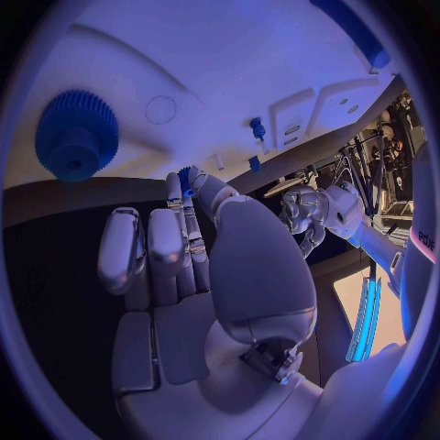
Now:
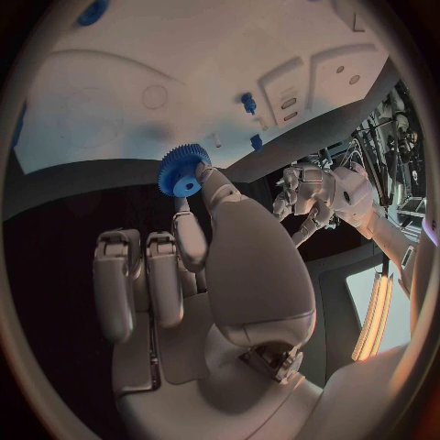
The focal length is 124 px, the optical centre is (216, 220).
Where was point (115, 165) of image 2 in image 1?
[107, 182]
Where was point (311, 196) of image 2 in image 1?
[306, 216]
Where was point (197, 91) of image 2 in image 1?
[210, 111]
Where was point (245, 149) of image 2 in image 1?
[241, 169]
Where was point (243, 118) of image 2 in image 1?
[247, 141]
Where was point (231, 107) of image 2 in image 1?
[239, 131]
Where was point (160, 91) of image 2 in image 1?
[171, 105]
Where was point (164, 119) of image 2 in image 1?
[169, 137]
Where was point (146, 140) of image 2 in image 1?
[145, 158]
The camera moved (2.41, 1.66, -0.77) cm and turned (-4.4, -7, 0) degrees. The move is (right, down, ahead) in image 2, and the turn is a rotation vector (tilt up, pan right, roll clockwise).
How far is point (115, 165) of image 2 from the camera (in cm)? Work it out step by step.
In image 1: (107, 182)
Lens distortion: too large to triangulate
Depth by eye ≈ 14.6 cm
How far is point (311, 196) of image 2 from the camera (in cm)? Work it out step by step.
In image 1: (306, 216)
Lens distortion: too large to triangulate
Depth by eye ≈ 20.7 cm
